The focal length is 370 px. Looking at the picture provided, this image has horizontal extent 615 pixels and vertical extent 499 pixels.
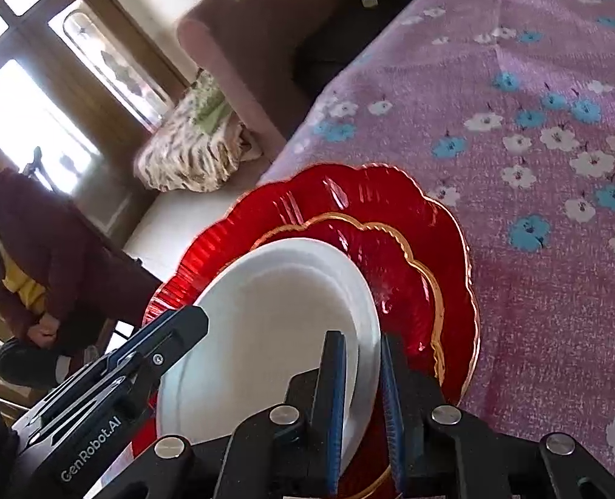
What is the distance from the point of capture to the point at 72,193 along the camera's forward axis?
250.3 cm

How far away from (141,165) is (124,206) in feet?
1.640

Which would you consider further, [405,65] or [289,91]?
[289,91]

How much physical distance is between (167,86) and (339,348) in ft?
11.068

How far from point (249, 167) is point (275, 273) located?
1642mm

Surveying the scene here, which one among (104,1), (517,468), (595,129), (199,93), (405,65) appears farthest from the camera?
(104,1)

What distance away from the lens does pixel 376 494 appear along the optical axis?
106 mm

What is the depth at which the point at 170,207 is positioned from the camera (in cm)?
253.3

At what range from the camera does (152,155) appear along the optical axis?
225.8 centimetres

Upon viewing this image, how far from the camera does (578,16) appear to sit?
0.760ft

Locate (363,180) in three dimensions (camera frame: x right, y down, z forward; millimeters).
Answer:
(29, -36, 191)

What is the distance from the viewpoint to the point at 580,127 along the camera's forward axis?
6.94 inches

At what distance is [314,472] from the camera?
6.3 centimetres

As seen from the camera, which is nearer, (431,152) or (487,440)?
(487,440)

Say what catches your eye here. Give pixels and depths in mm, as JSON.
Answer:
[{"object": "red scalloped plate", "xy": [411, 251], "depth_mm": 164}]

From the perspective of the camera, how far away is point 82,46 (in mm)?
2292

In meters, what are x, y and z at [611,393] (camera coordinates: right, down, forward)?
(0.116, 0.058, 0.102)

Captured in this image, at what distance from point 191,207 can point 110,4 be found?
202.7 centimetres
